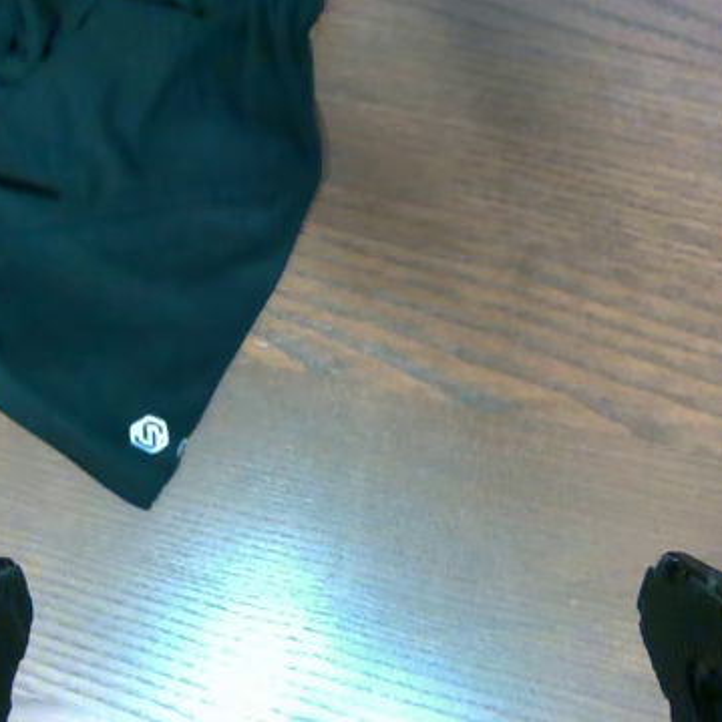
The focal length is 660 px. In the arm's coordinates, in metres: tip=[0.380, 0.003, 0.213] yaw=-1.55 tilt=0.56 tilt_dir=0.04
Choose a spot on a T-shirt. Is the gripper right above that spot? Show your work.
T-shirt: pixel (3, 175)
Where the gripper would land: (340, 477)
Error right in the picture: about -0.167 m
Error up in the picture: about 0.147 m
Picture right, in the arm's axes = (cos(yaw), sin(yaw)) = (cos(-1.55), sin(-1.55)) = (0.021, -1.000)
Picture up, in the arm's axes = (-sin(yaw), cos(yaw)) = (1.000, 0.021)
Move = error right * picture right + error up * picture up = -0.167 * (0.021, -1.000) + 0.147 * (1.000, 0.021) = (0.143, 0.170) m
New position = tip + move = (0.380, 0.003) + (0.143, 0.170) = (0.523, 0.173) m
Distance to move = sqrt(0.143^2 + 0.170^2) = 0.222 m
Lined up (within 0.02 m)? 0.222 >= 0.02, so no
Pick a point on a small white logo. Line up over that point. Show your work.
Small white logo: pixel (151, 437)
Where the gripper would land: (340, 477)
Error right in the picture: about -0.090 m
Error up in the picture: about 0.018 m
Picture right, in the arm's axes = (cos(yaw), sin(yaw)) = (cos(-1.55), sin(-1.55)) = (0.021, -1.000)
Picture up, in the arm's axes = (-sin(yaw), cos(yaw)) = (1.000, 0.021)
Move = error right * picture right + error up * picture up = -0.090 * (0.021, -1.000) + 0.018 * (1.000, 0.021) = (0.016, 0.090) m
New position = tip + move = (0.380, 0.003) + (0.016, 0.090) = (0.396, 0.093) m
Distance to move = sqrt(0.016^2 + 0.090^2) = 0.091 m
Lined up already (within 0.02 m)? 0.091 >= 0.02, so no
